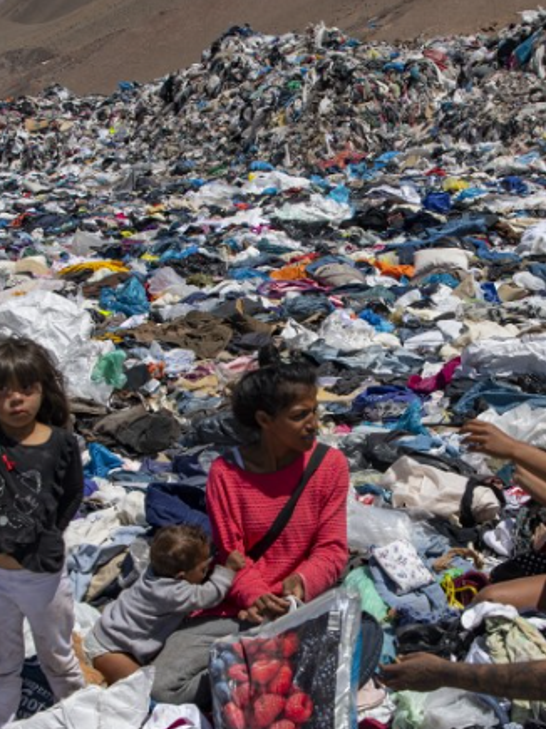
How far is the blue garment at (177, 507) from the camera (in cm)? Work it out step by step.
Opposite edges: (144, 507), (206, 507)
Physical size ≈ 26.0 cm
Size in pixels = 206 − 144 = 62 px
Focal length ≈ 940 px
Distance = focal length × physical size ÷ size in pixels = 940 × 26.0 ÷ 62 = 394.2 cm
